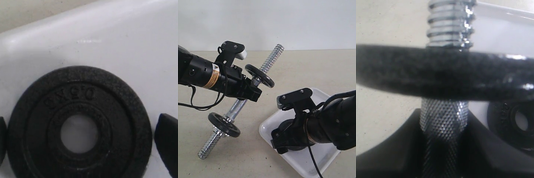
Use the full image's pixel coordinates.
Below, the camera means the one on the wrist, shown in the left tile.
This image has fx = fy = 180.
For a straight-on approach to the white tray at pixel (111, 44), what lateral and vertical repositioning does the gripper need first, in cm? Round it.
=> right: 2 cm, up: 5 cm
If the end effector travels 7 cm straight along where it's pointed, does it stop short of the white tray at pixel (111, 44)? Yes or no?
=> no
What's the distance to the black plate at pixel (79, 125) from the camera position, in cm? Round it.
=> 12 cm
